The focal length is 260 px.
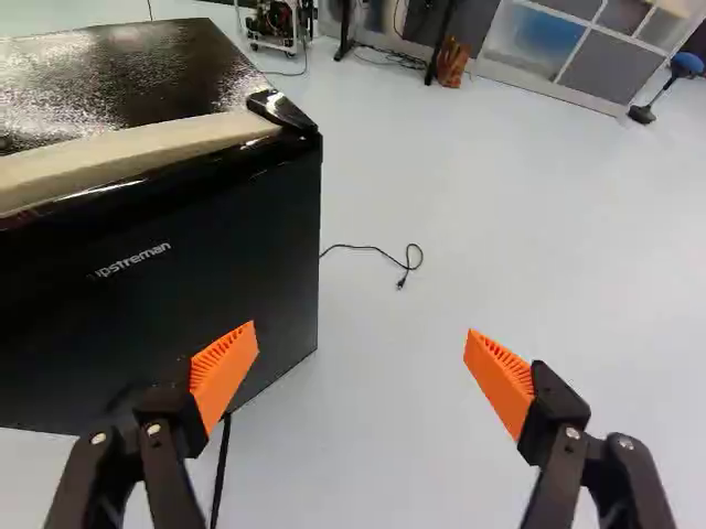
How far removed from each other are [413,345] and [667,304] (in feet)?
4.895

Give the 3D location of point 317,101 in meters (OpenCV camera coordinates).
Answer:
(-0.359, -1.338, 2.003)

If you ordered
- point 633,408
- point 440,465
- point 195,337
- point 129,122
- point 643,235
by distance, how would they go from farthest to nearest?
1. point 643,235
2. point 633,408
3. point 440,465
4. point 195,337
5. point 129,122

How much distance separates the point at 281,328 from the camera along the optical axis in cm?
63.5

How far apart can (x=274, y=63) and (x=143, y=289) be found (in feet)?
9.061

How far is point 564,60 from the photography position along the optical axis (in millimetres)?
2594

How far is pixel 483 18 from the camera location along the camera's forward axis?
2.482 metres

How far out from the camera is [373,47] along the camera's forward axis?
2.818 meters

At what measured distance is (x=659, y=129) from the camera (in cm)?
292.5

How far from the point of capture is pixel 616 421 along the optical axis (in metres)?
1.013

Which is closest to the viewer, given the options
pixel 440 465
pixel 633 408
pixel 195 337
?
pixel 195 337

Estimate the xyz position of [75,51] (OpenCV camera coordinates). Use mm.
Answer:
(-404, -317, 342)

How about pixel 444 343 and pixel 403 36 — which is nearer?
pixel 444 343

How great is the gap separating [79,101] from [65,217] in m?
0.181

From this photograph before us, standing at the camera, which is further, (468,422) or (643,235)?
(643,235)

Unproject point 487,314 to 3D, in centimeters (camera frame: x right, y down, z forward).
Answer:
(55.4, 16.9, 119.5)

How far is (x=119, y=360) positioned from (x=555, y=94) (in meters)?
4.063

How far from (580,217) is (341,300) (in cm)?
168.8

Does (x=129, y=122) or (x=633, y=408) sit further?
(x=633, y=408)

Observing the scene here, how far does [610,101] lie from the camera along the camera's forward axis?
2.770m

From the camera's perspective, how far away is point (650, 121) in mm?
2886

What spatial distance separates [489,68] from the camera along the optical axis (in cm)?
279.0

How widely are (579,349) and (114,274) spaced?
1.540m
